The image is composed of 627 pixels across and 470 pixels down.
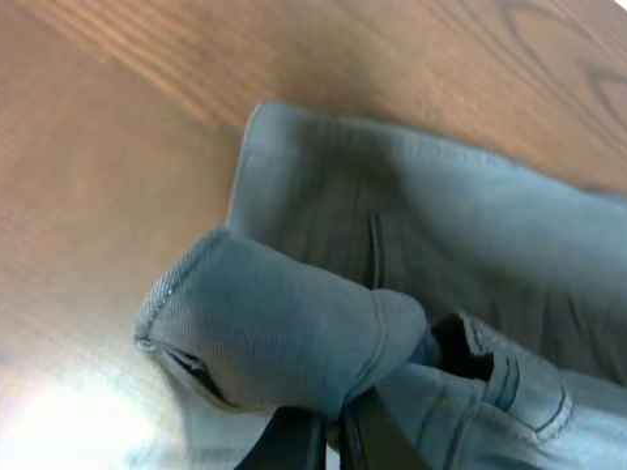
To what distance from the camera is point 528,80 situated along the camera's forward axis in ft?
1.234

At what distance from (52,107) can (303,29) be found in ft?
0.597

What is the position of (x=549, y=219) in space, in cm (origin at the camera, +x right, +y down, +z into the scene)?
(20.1, -1.3, 35.2)

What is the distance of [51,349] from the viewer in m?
0.247

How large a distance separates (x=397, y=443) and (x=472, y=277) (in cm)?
28.6

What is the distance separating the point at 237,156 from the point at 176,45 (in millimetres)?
88

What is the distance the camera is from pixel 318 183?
0.305 m

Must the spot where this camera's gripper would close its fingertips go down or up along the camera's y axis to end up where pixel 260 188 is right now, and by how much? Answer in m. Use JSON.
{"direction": "up", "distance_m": 0.066}

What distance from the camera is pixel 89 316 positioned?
255 millimetres

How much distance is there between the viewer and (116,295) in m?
0.261

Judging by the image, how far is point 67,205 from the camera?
0.858 feet

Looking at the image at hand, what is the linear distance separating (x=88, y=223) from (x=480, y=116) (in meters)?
0.308

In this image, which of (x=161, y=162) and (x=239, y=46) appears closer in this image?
(x=161, y=162)

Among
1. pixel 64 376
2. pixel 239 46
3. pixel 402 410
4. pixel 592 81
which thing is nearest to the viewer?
pixel 402 410

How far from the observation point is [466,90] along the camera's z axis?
0.356 m

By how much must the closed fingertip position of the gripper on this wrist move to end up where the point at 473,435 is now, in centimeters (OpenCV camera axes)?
(8.7, 7.9, 13.8)

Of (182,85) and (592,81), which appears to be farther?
(592,81)

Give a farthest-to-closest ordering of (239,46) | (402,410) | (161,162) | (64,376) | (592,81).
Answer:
(592,81), (239,46), (161,162), (64,376), (402,410)

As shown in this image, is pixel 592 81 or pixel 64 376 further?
pixel 592 81

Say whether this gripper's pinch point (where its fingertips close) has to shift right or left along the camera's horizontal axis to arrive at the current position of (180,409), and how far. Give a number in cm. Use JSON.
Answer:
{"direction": "left", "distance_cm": 8.3}

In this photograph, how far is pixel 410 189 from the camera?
320 mm

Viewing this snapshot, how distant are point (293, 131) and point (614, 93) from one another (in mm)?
333

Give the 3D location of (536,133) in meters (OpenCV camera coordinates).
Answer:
(0.198, -0.090, 0.368)

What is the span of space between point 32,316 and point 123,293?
0.049m

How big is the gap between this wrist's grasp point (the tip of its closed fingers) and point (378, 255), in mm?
211

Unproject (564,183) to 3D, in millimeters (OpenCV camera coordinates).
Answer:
(224, -46, 366)

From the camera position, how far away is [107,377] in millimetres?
252
